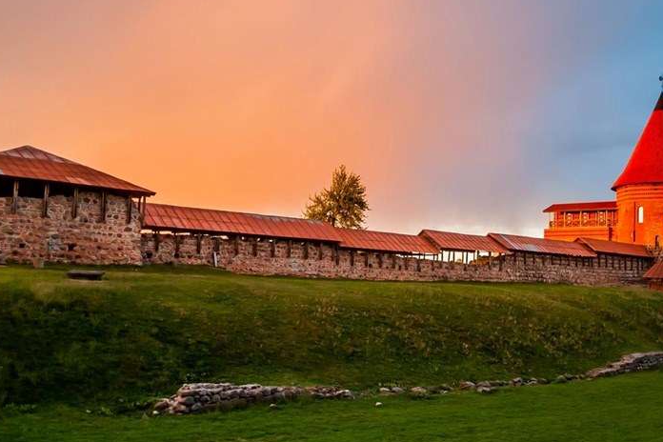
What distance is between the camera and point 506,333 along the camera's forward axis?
26.9 metres

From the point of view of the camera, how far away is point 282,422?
1550 cm

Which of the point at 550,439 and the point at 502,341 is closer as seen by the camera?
the point at 550,439

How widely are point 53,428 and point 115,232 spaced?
55.6 feet

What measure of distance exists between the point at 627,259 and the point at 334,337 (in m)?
37.4

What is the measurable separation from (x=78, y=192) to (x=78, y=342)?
12.6m

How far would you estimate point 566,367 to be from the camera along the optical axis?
2547 cm

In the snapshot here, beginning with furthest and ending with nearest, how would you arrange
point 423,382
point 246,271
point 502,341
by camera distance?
point 246,271
point 502,341
point 423,382

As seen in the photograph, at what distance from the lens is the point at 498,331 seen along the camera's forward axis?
27005mm

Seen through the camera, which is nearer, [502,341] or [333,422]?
[333,422]

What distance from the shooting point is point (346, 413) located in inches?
654

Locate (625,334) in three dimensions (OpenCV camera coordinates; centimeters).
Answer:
(1240, 479, 3172)

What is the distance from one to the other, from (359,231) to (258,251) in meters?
7.32

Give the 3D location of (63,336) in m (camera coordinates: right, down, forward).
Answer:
(-6.48, 2.79, 18.15)

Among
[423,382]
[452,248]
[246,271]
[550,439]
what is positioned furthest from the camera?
[452,248]

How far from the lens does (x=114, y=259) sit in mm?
29868

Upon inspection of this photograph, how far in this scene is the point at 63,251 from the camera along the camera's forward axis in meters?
28.6

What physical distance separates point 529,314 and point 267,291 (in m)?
11.2

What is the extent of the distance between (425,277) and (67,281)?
872 inches

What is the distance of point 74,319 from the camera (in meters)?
19.1

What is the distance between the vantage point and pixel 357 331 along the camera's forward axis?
922 inches

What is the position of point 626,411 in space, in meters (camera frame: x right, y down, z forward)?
(7.14, 4.59, 18.33)

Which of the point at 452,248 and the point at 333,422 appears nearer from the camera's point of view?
the point at 333,422
